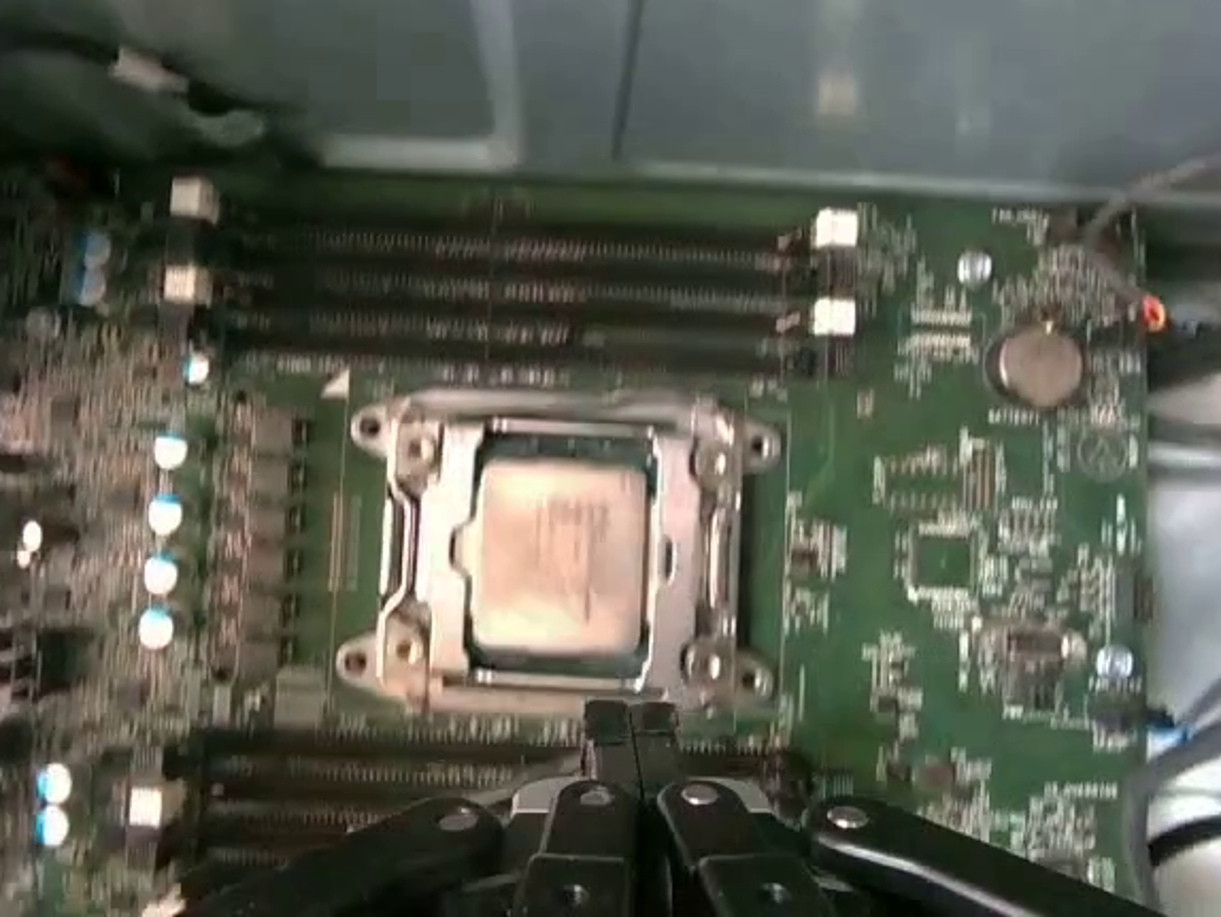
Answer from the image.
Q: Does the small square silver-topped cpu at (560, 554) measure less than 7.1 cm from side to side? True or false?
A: true
